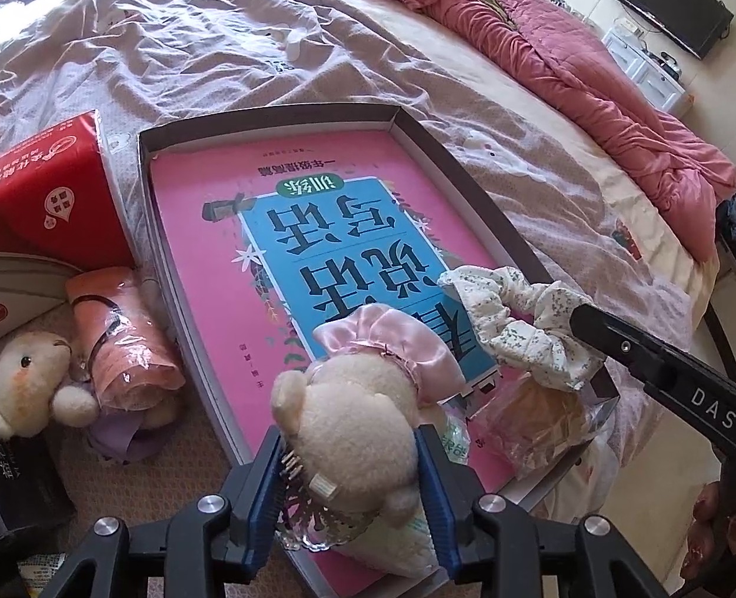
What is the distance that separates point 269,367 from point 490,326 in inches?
4.51

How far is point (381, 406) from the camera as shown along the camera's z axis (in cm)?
10.4

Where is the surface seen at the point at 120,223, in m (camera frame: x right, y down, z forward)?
(-0.131, -0.044, 0.158)

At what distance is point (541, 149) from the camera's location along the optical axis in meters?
0.385

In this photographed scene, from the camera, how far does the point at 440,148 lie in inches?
11.05

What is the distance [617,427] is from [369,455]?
0.244 meters

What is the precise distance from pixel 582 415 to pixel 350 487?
0.493ft

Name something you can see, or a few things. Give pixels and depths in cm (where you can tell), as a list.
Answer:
- shallow box (265, 122): 24.7 cm
- pink book (217, 260): 19.1 cm
- pink satin bonnet (422, 350): 14.1 cm
- red tissue pack (0, 195)

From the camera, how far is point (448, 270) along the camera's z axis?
243mm

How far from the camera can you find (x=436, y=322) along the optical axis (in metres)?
0.216

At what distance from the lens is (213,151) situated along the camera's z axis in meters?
0.231

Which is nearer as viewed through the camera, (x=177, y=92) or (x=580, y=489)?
(x=580, y=489)

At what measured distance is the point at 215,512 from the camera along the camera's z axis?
0.066m

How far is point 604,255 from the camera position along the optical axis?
1.038ft

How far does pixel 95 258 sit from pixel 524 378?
0.799ft

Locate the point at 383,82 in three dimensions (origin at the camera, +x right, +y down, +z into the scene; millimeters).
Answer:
(21, -265, 385)

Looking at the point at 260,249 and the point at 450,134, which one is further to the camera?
the point at 450,134

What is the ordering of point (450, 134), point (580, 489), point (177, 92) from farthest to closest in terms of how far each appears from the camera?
point (450, 134)
point (177, 92)
point (580, 489)
